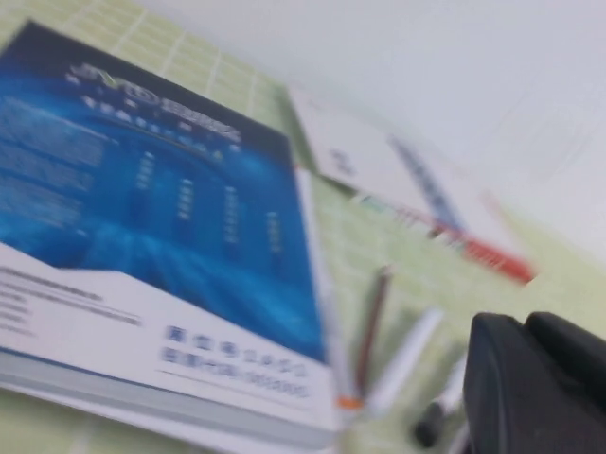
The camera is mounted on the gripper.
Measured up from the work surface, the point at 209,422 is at 1.0 inches.
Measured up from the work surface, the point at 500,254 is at 0.7 inches.
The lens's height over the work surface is 8.3 inches.
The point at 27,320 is 1.5 inches above the work surface.
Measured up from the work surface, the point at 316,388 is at 1.6 inches.
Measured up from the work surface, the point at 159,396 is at 1.3 inches.
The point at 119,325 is 1.5 inches above the work surface.
